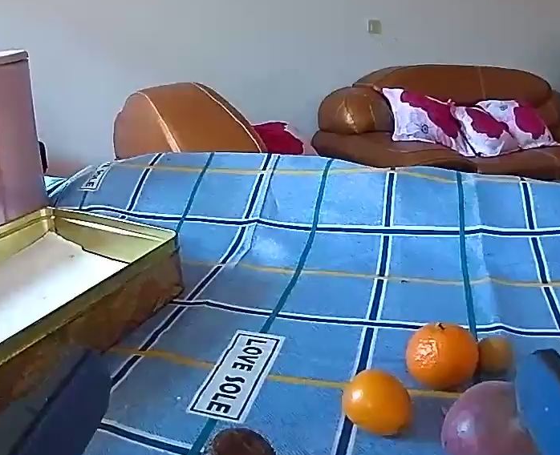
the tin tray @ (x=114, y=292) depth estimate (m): 0.35
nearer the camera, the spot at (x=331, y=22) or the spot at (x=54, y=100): spot at (x=54, y=100)
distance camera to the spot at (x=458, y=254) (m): 0.46
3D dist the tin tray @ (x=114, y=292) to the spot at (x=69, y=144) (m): 2.42
